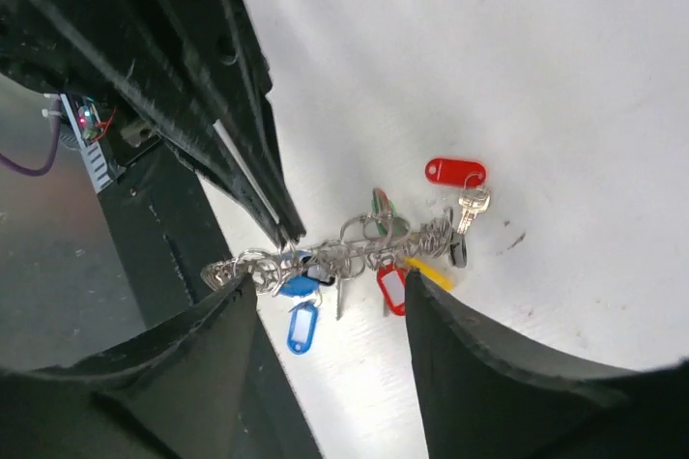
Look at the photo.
Answer right or left: where is the red-tagged key seen at (x=459, y=173) relative to the blue-tagged key seen at (x=305, y=311) in the photo? right
To get the blue-tagged key seen at (x=305, y=311) to the red-tagged key seen at (x=459, y=173), which way does it have to go in the frame: down or up? up
